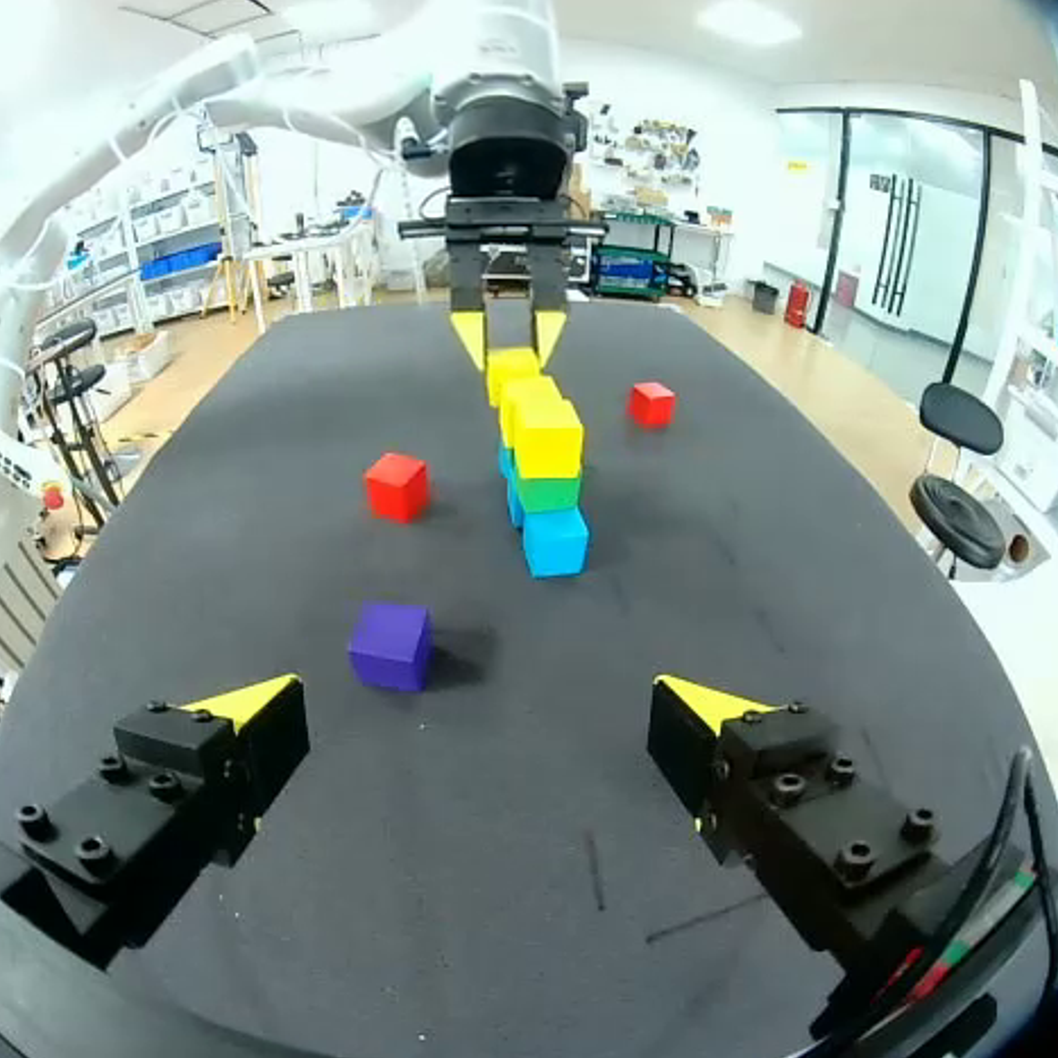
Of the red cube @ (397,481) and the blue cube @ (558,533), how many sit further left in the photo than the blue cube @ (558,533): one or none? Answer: one
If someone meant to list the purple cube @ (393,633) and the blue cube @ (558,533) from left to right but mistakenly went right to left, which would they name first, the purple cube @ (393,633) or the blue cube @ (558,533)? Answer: the blue cube
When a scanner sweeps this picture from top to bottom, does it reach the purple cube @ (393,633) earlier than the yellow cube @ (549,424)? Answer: no
